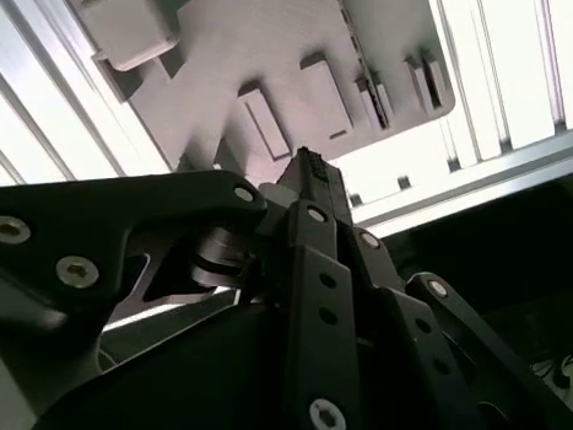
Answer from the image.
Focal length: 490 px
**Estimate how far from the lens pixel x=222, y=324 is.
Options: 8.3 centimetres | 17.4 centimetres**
8.3 centimetres

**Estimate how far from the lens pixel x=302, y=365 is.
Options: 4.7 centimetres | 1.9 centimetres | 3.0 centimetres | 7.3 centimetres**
7.3 centimetres

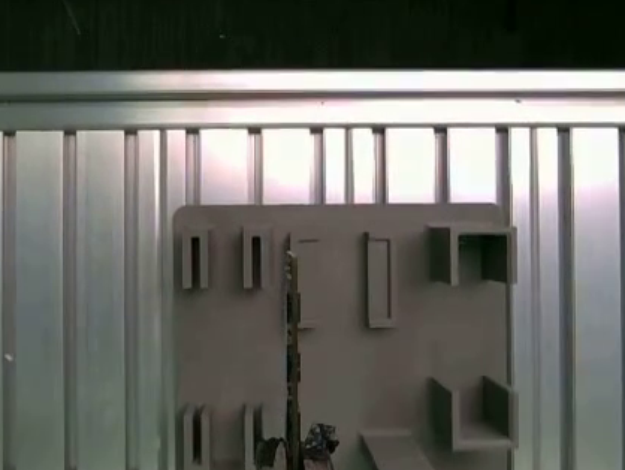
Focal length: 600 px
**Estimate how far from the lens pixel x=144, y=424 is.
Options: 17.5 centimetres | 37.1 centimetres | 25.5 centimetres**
37.1 centimetres

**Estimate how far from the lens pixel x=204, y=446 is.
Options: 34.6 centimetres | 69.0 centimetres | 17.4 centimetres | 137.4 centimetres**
34.6 centimetres

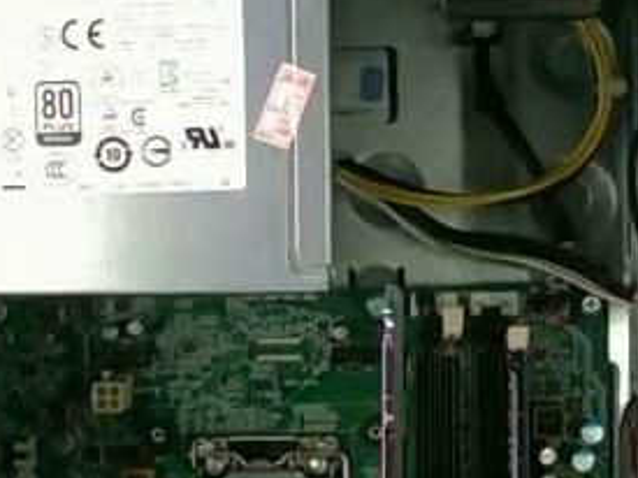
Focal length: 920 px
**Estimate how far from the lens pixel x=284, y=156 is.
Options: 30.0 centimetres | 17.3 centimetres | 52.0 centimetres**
17.3 centimetres

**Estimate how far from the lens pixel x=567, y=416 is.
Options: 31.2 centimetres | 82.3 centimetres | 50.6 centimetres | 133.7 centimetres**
31.2 centimetres

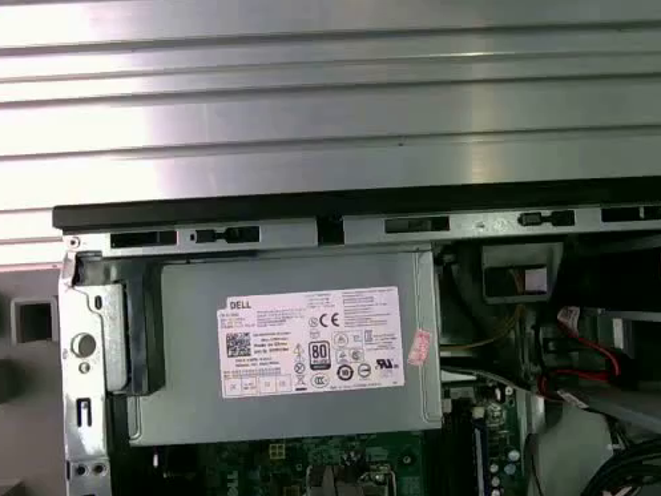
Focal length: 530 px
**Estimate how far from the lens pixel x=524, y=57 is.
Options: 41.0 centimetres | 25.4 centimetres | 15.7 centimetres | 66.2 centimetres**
41.0 centimetres

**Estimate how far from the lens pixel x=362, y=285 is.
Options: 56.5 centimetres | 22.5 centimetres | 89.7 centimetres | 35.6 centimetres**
22.5 centimetres

